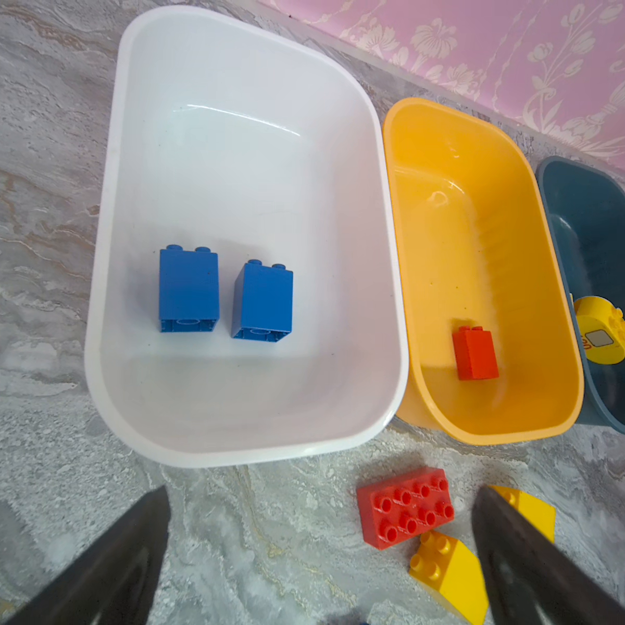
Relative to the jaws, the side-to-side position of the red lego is 132 mm to the right.
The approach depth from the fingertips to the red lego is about 185 mm.
